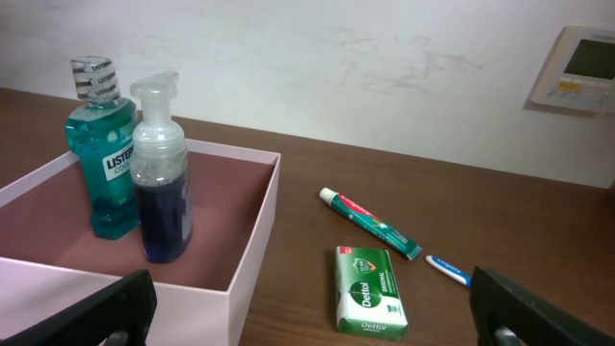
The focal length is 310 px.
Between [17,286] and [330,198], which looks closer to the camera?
[17,286]

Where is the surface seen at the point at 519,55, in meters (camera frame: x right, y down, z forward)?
(0.352, -0.196, 0.518)

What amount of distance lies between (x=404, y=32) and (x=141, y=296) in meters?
0.55

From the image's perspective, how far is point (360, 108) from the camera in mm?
592

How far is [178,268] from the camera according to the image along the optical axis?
0.30 m

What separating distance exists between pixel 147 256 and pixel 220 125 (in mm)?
367

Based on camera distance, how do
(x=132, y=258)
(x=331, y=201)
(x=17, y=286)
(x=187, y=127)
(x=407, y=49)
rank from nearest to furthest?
(x=17, y=286) → (x=132, y=258) → (x=331, y=201) → (x=407, y=49) → (x=187, y=127)

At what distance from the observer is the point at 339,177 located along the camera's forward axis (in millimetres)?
509

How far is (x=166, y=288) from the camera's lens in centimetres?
17.5

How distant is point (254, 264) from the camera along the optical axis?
10.54 inches

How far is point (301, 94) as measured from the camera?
59.1cm

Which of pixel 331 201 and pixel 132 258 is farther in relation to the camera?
pixel 331 201

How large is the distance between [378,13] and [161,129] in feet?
1.36

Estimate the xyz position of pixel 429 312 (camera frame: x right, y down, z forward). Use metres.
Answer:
(0.117, 0.134, 0.299)

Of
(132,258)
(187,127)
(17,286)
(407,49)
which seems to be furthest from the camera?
(187,127)

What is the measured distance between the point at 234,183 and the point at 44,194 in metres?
0.17

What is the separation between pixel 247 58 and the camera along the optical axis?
0.57 meters

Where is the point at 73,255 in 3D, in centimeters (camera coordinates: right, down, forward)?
(-22.7, 8.1, 29.9)

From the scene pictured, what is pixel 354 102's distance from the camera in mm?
588

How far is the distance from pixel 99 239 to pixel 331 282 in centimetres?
24.4

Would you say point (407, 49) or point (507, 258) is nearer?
point (507, 258)

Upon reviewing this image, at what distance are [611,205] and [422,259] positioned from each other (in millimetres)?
456

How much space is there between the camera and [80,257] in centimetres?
29.8
